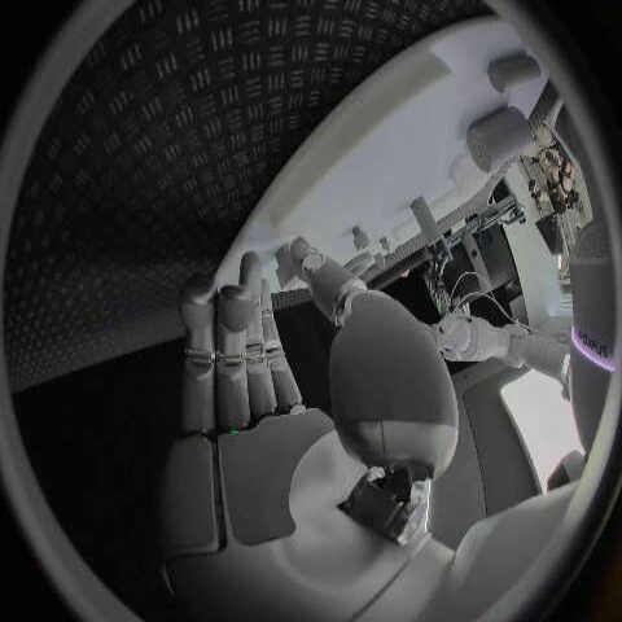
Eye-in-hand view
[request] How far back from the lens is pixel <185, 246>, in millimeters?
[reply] The depth is 83 mm.
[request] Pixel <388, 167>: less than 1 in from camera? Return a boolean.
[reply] False
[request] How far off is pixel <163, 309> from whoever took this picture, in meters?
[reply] Pixel <163, 309> sits about 0.120 m away.
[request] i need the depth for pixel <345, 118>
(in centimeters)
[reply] That's 5.3 cm.
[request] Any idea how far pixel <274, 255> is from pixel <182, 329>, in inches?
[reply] I get 5.4 in.
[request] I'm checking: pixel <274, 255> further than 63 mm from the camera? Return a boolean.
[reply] True
